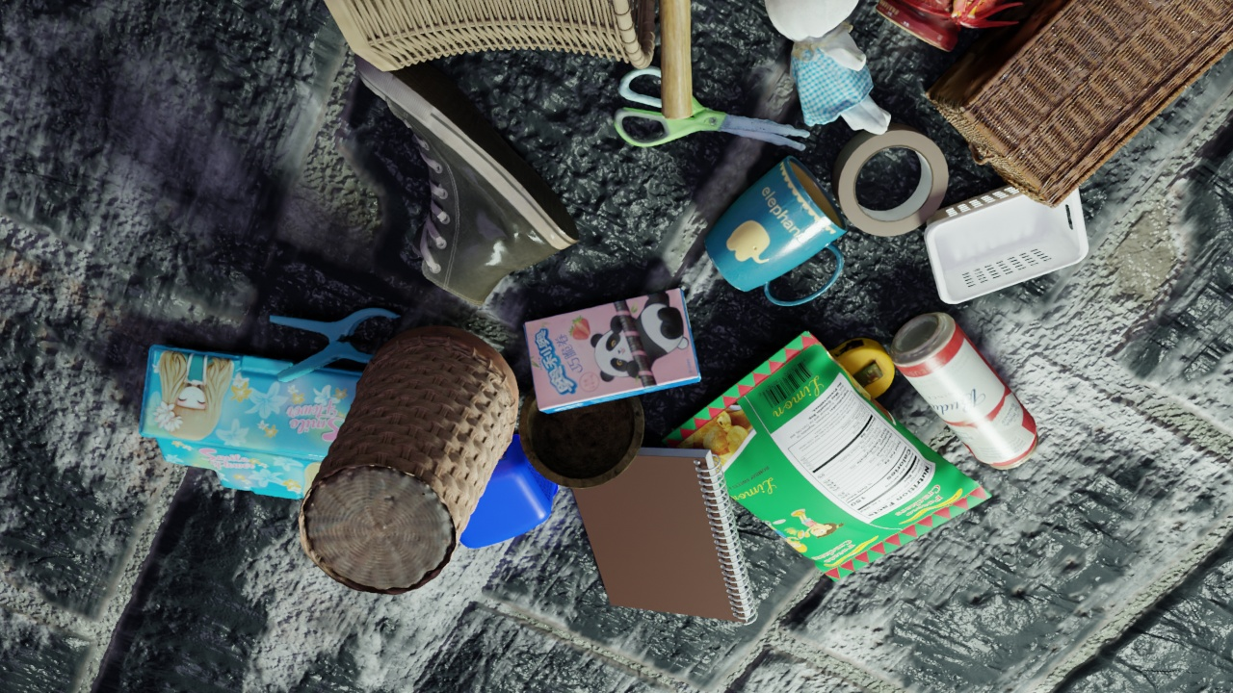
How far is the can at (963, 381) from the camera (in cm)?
84.5
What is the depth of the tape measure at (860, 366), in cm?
85.8
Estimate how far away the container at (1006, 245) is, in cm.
78.4
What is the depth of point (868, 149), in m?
0.759
